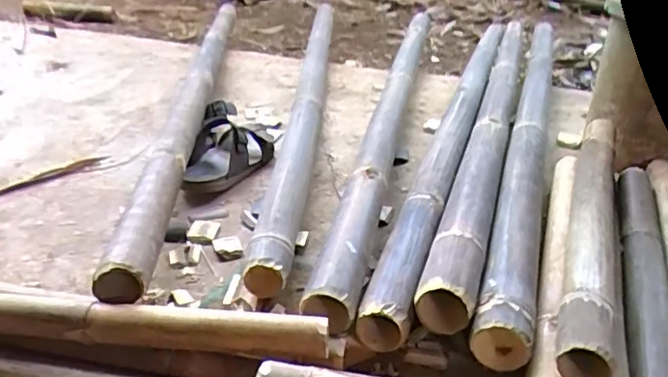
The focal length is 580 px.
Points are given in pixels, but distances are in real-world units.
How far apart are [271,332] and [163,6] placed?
201.9 cm

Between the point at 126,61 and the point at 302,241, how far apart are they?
86.9 cm

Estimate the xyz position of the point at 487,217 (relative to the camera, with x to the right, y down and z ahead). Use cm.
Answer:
(21.7, 4.0, 82.5)

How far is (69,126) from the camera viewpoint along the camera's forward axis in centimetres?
117.0

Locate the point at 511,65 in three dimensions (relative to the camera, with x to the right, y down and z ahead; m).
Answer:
(0.438, -0.304, 1.439)

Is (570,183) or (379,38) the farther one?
(379,38)

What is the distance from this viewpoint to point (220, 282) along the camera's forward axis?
80.0 centimetres

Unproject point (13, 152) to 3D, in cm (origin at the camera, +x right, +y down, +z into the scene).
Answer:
(-59.5, -6.7, 108.2)

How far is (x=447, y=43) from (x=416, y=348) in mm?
1751

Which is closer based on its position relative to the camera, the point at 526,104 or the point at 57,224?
the point at 57,224

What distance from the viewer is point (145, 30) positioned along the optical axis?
88.45 inches

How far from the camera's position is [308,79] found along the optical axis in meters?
1.343

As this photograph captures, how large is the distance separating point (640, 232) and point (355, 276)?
0.439m

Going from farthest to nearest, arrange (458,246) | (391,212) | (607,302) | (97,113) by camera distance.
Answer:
1. (97,113)
2. (391,212)
3. (458,246)
4. (607,302)

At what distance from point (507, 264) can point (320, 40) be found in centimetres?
95.2

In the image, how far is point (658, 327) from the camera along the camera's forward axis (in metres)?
0.677

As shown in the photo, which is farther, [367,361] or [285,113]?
[285,113]

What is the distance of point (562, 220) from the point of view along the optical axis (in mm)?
849

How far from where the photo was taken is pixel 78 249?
2.766 ft

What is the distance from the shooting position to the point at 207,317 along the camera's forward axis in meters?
0.624

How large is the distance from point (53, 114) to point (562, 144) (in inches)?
41.45

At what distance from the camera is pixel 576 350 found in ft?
1.929

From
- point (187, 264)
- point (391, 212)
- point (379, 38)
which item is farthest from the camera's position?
point (379, 38)
